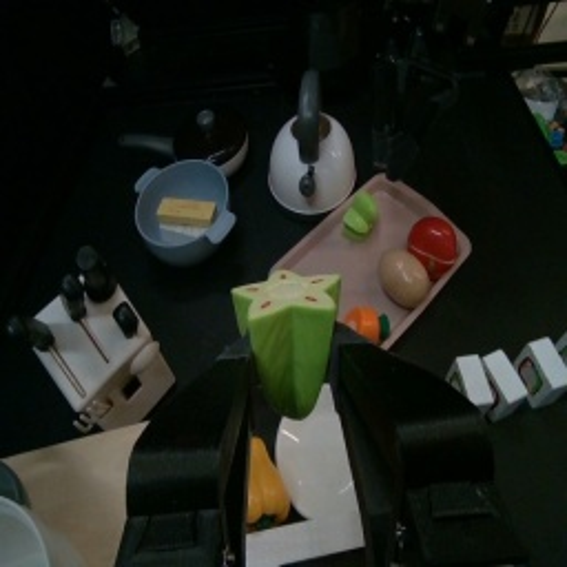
<question>Distance between the bottle rack @ 91,335 and the white kettle @ 308,162 please
Use cm. A rough figure will do.</question>
<answer>around 28 centimeters</answer>
<question>distance from camera to the bottle rack @ 91,335? Use cm. A rough figure will do.</question>
<answer>around 27 centimeters</answer>
<question>Out of the spot at pixel 328,74 and the white kettle @ 308,162, which is closer in?</question>
<answer>the white kettle @ 308,162</answer>
<question>Compute the depth of the blue bowl @ 184,211 in camera coordinates. Use cm. A rough figure will do.</question>
<answer>around 44 centimeters</answer>
<question>What's the length of the vector from the blue bowl @ 184,211 to the spot at pixel 521,410? Use cm. A rough figure will do.</question>
<answer>around 40 centimeters</answer>
